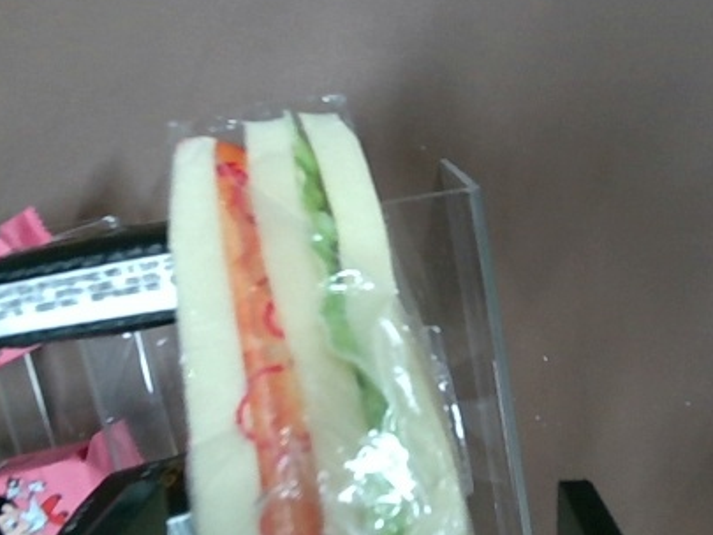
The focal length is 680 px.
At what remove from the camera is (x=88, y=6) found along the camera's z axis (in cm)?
33.9

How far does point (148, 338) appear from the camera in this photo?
368mm

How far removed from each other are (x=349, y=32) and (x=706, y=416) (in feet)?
0.89

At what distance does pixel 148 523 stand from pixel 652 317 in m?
0.28

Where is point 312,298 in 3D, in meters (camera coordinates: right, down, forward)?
(-0.010, 0.007, 0.152)

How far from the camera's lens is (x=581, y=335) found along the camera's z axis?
13.65 inches

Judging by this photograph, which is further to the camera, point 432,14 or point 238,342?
point 432,14

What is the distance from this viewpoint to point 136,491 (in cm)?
13.6

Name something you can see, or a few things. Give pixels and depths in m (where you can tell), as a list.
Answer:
- acrylic rack [474, 344]
- black pack [71, 287]: 0.215 m
- sandwich [307, 433]: 0.136 m

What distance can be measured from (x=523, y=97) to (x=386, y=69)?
6.9cm

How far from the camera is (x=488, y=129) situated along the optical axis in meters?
0.33

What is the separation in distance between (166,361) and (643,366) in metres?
0.25

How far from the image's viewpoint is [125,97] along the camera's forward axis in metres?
0.35

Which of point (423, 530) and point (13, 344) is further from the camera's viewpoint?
point (13, 344)

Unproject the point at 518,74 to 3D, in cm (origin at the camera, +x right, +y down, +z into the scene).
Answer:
(7.9, -9.4, 32.4)

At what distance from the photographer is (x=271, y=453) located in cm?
13.5

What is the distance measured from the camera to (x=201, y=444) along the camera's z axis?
14.0cm

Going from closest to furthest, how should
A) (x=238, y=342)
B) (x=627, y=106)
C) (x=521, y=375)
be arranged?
(x=238, y=342), (x=627, y=106), (x=521, y=375)
